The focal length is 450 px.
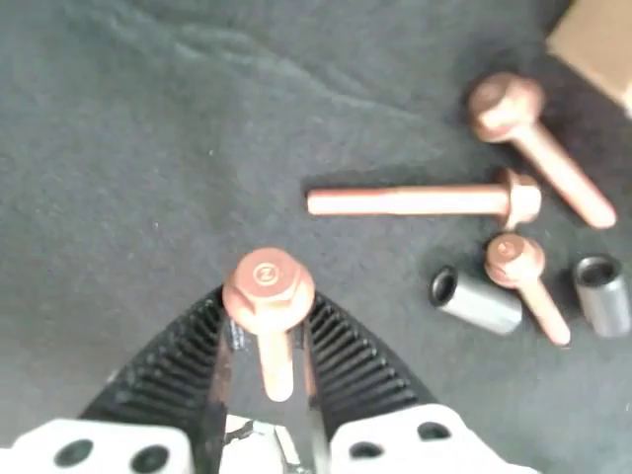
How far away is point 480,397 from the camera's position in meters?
0.215

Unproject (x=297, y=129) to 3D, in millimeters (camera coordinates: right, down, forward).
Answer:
(-3, -30, 130)

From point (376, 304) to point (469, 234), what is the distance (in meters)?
0.047

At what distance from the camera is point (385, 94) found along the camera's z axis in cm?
12.1

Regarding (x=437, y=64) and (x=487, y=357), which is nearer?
(x=437, y=64)

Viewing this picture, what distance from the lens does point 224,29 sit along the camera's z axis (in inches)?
4.49

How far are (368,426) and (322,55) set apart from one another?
88mm

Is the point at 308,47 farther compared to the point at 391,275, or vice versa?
the point at 391,275

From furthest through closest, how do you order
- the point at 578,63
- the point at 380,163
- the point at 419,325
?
the point at 419,325
the point at 380,163
the point at 578,63

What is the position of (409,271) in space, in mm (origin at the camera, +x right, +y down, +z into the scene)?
(37, 14, 163)

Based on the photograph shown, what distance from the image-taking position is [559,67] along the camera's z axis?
0.113m

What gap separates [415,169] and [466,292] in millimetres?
57

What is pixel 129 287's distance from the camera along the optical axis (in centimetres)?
18.4

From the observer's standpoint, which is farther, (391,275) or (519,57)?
(391,275)

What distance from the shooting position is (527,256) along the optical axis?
14.9cm

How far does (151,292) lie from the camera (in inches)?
7.28

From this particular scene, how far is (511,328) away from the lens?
0.574 ft

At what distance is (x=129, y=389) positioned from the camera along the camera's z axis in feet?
0.280

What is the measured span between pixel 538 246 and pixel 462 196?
0.036m

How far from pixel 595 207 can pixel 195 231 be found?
128 mm

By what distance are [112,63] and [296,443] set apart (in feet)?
0.721

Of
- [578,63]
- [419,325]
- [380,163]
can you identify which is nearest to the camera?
[578,63]

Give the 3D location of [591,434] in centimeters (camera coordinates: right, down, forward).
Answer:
(14.6, 10.5, 23.0)
